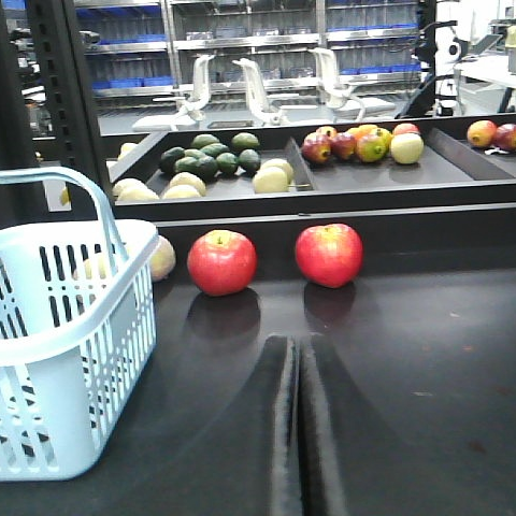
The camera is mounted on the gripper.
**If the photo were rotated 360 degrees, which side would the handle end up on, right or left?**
left

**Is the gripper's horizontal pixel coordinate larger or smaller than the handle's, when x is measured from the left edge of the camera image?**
larger

